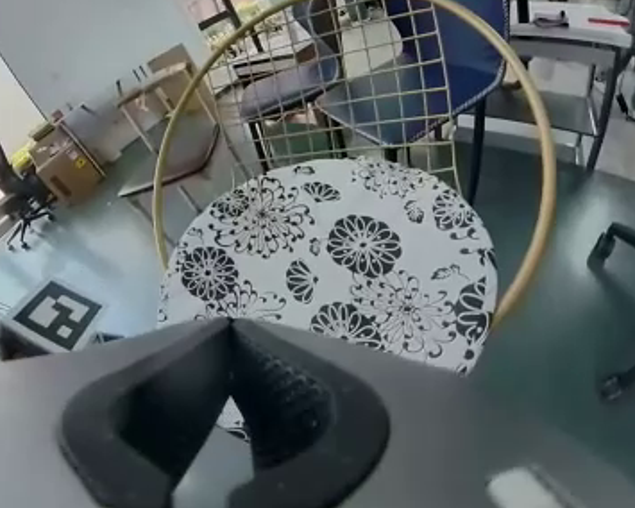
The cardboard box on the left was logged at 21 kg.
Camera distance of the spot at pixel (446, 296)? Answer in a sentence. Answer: Seen from the camera, the spot at pixel (446, 296) lies at a depth of 30.0 cm.
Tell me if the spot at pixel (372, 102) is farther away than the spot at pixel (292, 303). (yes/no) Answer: Yes
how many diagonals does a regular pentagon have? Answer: A regular pentagon has five diagonals.
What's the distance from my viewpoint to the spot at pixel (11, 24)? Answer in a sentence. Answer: The image puts the spot at pixel (11, 24) at a depth of 89.6 cm.
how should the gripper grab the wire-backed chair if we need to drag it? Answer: Close on the thick outer rim of the backrest and pull slowly, so the thin wires don't bend.
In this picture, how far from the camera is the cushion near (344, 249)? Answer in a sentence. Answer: Relative to the camera, the cushion near (344, 249) sits at a depth of 37.3 cm.
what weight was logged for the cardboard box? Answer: The cardboard box was logged at 21 kg.
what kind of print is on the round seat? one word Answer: Floral
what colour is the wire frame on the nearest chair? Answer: Gold
